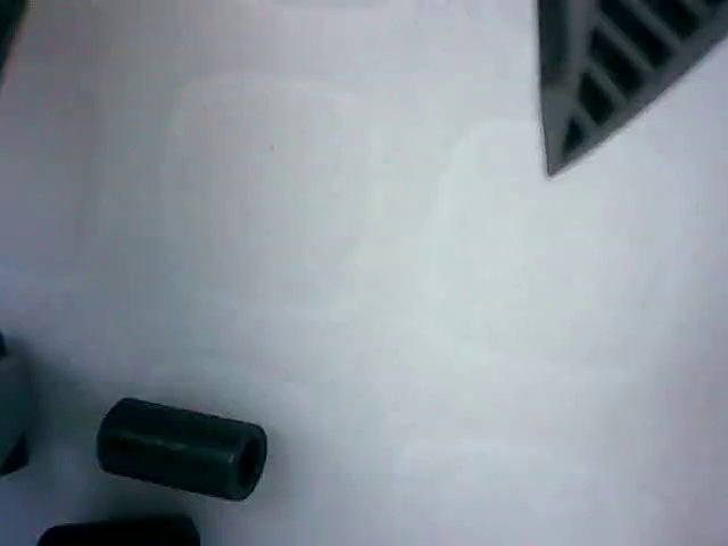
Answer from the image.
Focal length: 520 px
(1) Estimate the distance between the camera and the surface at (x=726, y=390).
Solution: The depth is 11.2 in.
